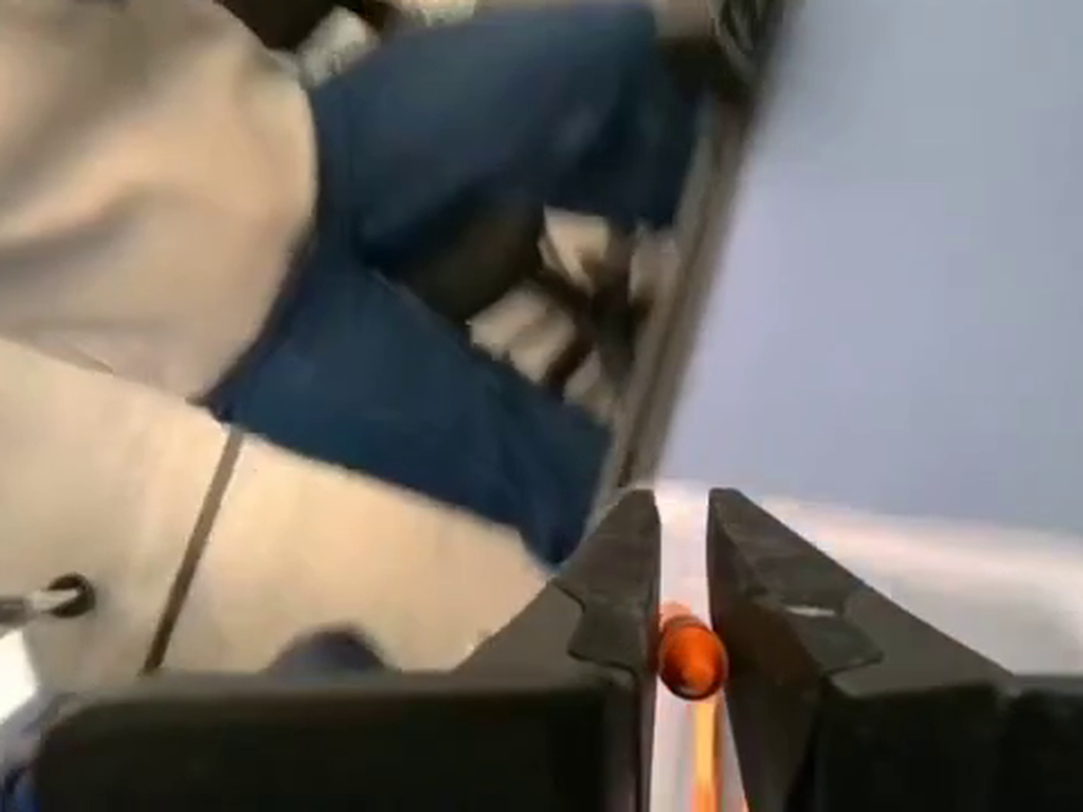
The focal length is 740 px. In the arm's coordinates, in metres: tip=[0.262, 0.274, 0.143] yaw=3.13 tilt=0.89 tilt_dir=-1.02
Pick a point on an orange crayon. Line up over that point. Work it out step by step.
Orange crayon: at (689, 657)
Going straight down, the gripper lands at: (906, 600)
Offset right in the picture ≈ 0.012 m, ignoring height (the point only appears left of the landing spot because of the viewpoint)
Offset up in the picture ≈ -0.019 m
Picture right, in the arm's axes = (cos(yaw), sin(yaw)) = (cos(3.13), sin(3.13)) = (-1.000, 0.012)
Picture up, in the arm's axes = (-sin(yaw), cos(yaw)) = (-0.012, -1.000)
Move = offset right · picture right + offset up · picture up = 0.012 · (-1.000, 0.012) + (-0.019) · (-0.012, -1.000) = (-0.012, 0.019) m
Goal = tip + move = (0.262, 0.274) + (-0.012, 0.019) = (0.250, 0.293) m
Length of the move = √((-0.012)² + 0.019²) = 0.022 m
Lined up before moving (within 0.02 m)? 0.022 ≥ 0.02, so no
